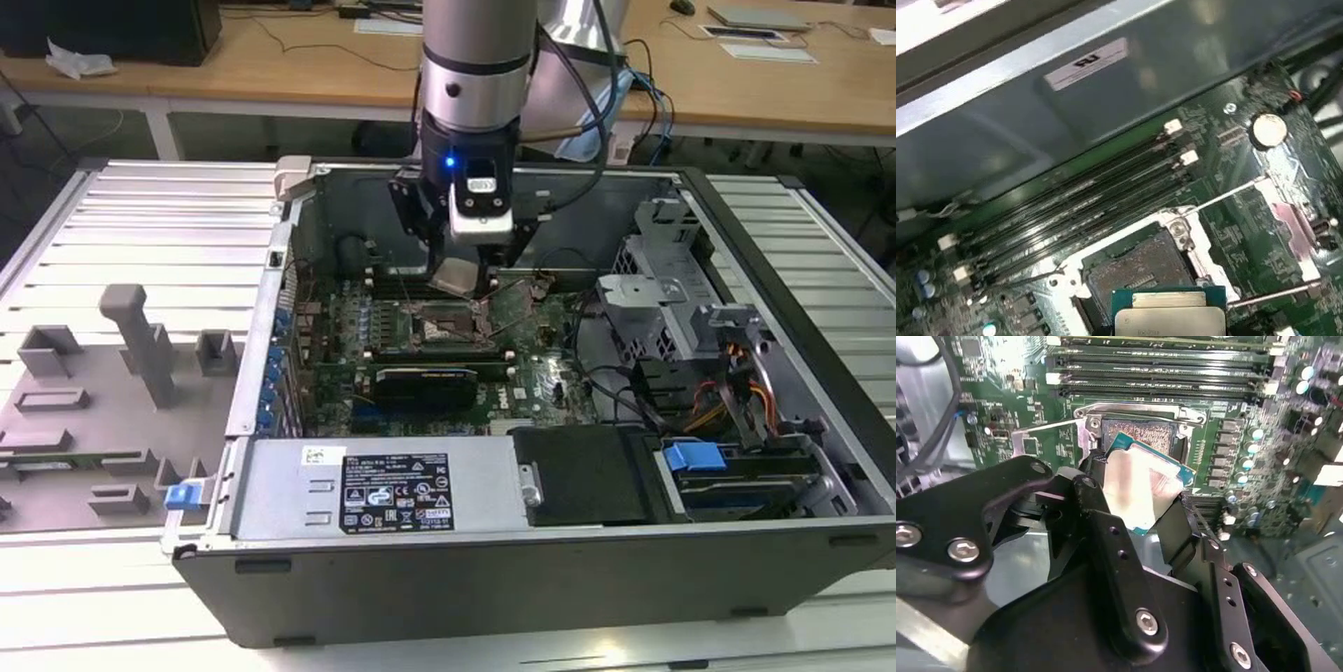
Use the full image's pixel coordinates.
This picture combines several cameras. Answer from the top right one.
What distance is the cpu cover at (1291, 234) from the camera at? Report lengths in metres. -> approximately 0.235 m
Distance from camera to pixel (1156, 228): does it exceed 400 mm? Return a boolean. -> false
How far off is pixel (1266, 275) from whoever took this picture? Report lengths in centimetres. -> approximately 23.5 cm
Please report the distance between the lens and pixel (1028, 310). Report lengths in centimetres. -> approximately 24.2 cm
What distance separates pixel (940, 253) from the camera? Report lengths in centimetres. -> approximately 25.2 cm
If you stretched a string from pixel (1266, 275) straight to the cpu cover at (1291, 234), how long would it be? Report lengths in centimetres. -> approximately 3.0 cm
